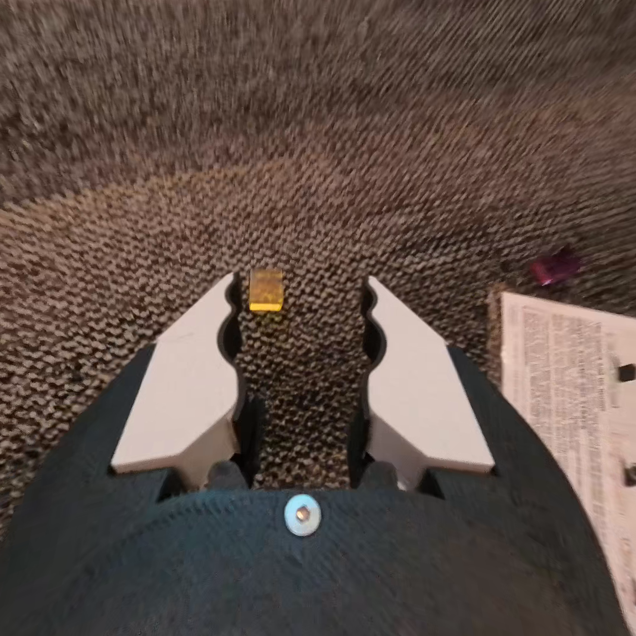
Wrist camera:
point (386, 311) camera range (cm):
10.9
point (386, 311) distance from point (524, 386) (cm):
22.8
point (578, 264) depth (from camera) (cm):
28.4
